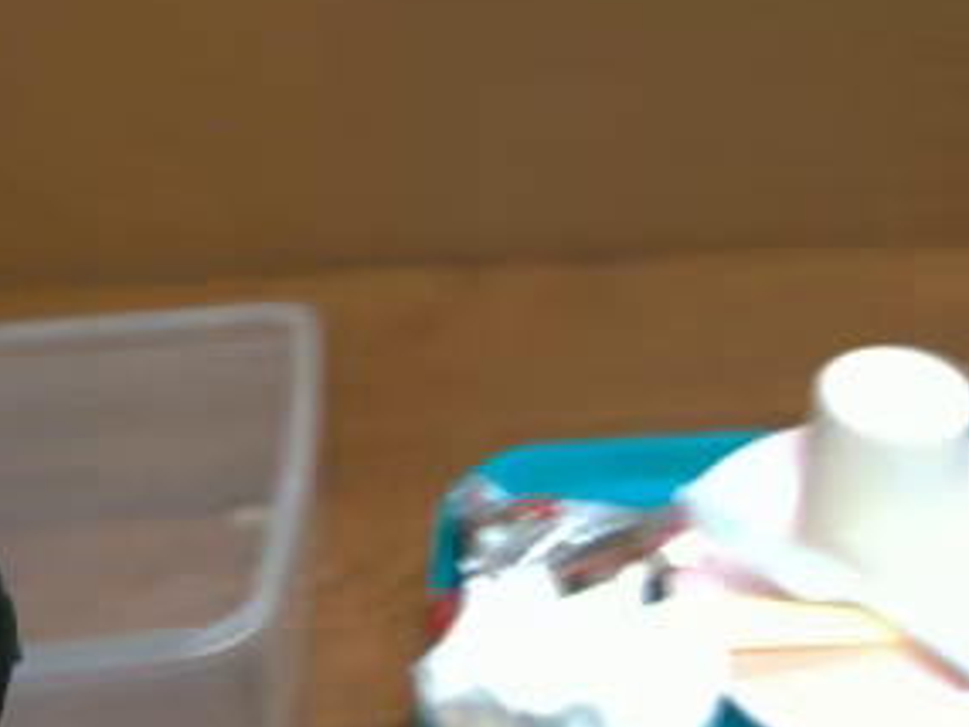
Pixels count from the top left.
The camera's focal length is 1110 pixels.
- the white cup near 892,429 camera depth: 40.4 cm
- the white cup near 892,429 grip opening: 5.9 cm
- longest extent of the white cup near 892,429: 8.7 cm
